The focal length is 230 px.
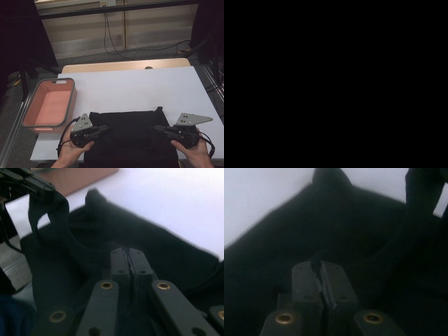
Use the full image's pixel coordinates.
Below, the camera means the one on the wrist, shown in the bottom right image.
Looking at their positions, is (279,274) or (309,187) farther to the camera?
(309,187)

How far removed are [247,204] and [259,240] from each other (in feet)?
0.234

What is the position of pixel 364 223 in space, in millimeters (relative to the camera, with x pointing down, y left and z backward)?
(-34, -33, -299)

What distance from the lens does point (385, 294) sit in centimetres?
22.3

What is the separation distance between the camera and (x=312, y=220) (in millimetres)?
285

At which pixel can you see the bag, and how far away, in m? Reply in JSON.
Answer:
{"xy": [242, 278], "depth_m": 0.207}

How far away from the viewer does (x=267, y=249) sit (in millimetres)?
239

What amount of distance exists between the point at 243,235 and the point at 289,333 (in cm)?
21.1

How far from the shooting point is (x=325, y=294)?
0.296 feet

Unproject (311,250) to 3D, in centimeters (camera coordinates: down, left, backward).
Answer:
(-0.2, 2.7, -25.1)

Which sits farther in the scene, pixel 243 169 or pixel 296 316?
pixel 243 169

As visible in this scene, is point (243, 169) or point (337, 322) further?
point (243, 169)

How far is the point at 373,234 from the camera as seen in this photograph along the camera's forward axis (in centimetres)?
28.9

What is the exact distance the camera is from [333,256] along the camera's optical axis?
0.820ft

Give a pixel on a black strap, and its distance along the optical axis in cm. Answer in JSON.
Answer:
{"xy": [436, 186], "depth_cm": 21.8}

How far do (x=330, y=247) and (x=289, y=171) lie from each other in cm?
17.2

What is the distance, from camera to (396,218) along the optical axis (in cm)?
31.9

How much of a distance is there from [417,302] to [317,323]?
6.47 inches

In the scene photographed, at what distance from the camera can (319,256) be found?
24.5 cm
